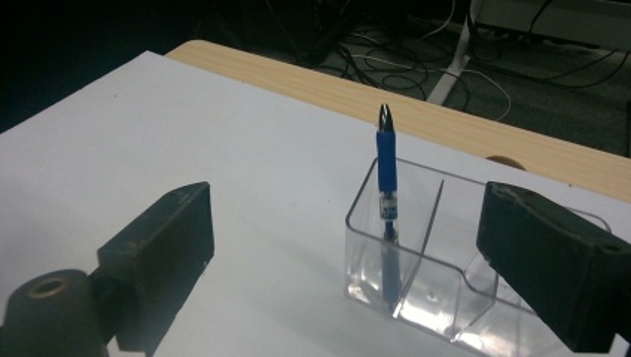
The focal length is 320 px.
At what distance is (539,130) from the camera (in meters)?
1.317

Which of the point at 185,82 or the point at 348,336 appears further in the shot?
the point at 185,82

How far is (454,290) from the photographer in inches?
6.82

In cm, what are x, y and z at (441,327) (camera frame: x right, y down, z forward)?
(8.6, 10.2, 21.9)

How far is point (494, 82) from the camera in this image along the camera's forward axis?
5.053 ft

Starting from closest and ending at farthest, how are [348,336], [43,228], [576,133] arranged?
[348,336]
[43,228]
[576,133]

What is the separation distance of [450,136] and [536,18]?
1.212m

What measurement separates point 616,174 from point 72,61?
1369 mm

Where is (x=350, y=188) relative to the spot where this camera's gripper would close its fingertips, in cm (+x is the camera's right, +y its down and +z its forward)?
(2.7, 0.4, 21.1)

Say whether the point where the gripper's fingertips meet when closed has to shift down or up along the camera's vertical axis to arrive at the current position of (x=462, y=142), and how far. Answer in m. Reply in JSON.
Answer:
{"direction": "up", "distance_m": 0.050}

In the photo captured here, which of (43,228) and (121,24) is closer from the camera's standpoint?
(43,228)

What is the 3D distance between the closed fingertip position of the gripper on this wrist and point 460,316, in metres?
0.136

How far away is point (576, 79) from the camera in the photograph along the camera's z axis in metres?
1.531

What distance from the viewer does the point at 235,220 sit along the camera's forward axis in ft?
0.998

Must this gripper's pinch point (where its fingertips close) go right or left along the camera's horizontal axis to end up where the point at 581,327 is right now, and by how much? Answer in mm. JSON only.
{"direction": "right", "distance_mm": 45}

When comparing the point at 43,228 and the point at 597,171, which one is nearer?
the point at 43,228

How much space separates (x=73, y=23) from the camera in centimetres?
102.3

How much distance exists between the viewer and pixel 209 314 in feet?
0.814

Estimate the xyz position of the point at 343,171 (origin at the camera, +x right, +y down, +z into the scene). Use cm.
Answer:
(2.9, -0.6, 33.9)

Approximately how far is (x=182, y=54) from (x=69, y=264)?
15.71 inches

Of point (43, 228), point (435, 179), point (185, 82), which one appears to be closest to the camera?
point (435, 179)

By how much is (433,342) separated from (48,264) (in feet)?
1.070

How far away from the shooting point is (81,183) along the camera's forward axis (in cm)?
34.3

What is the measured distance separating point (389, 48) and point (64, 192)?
1.744 m

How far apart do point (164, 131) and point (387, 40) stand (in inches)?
67.44

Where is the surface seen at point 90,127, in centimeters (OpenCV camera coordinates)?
(-28.4, -6.4, 40.5)

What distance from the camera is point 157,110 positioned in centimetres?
42.1
